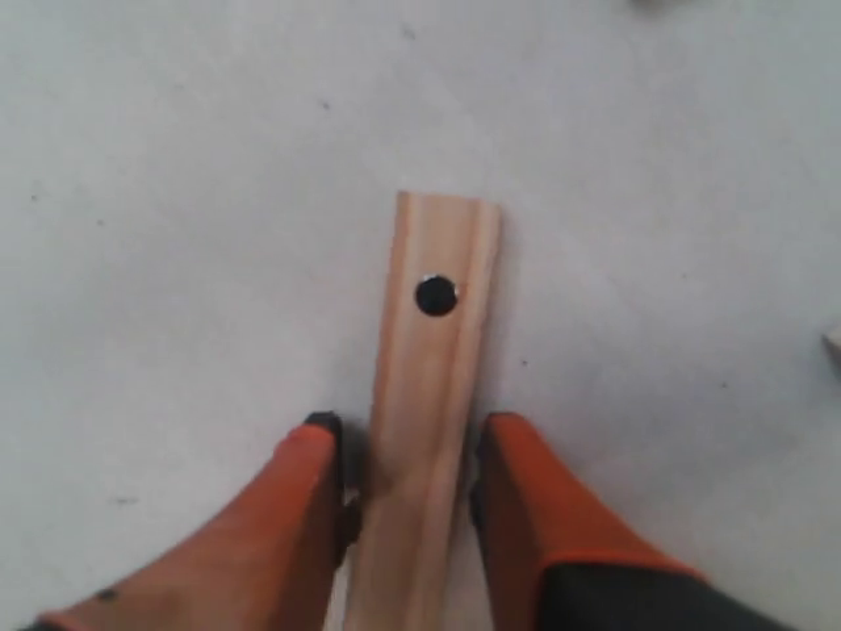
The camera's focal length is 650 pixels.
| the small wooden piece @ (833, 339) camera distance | 11.7 cm |
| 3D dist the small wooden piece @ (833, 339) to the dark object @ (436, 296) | 7.2 cm |
